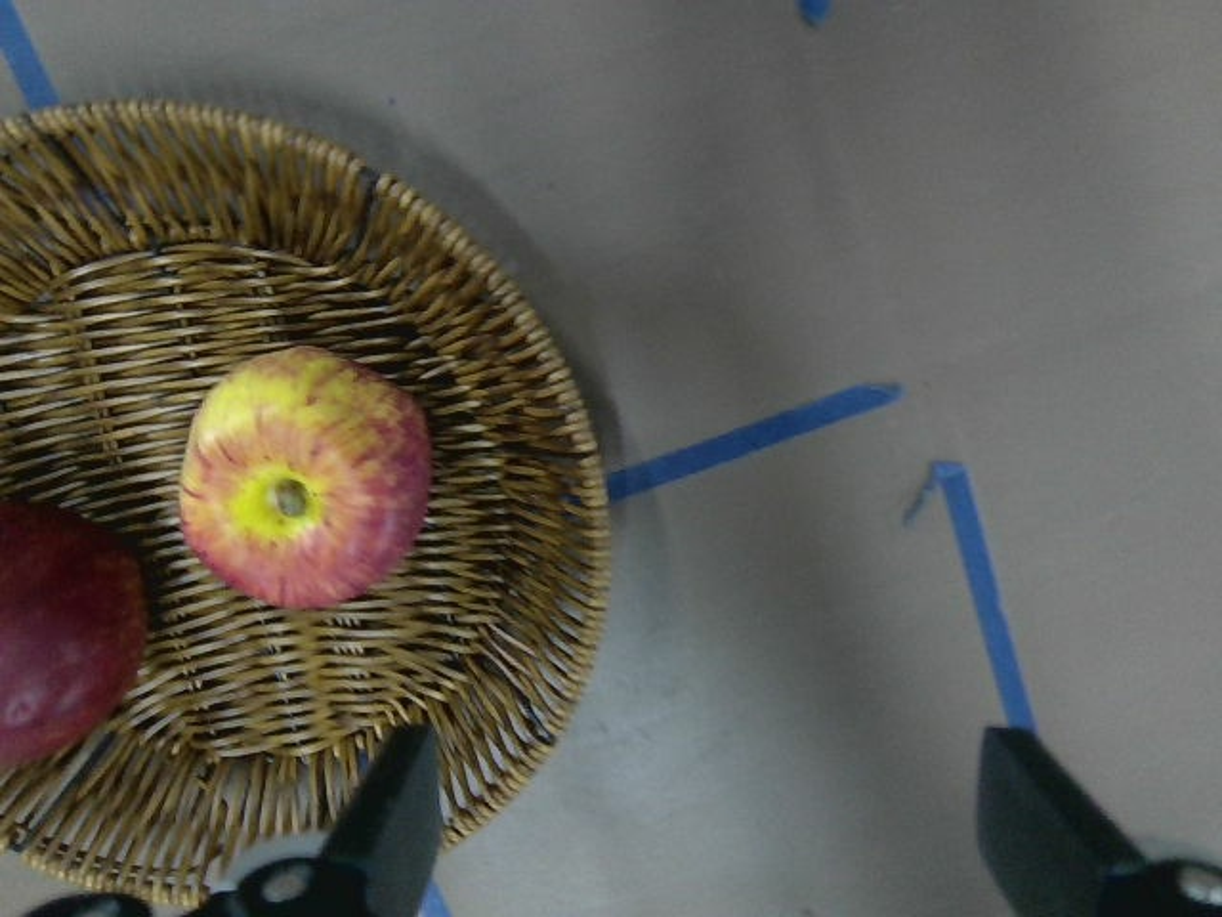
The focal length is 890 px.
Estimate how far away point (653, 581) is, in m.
0.34
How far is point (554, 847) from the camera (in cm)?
36.9
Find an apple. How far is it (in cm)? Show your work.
Pixel: (308, 467)
Opposite edges: (257, 596), (352, 363)
Apparent size = √((352 - 257)² + (596 - 363)²) = 252 px
Actual size ≈ 7.5 cm
Distance from the camera = focal length × actual size / apparent size = 890 × 7.5 / 252 = 26.5 cm
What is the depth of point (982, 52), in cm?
29.9
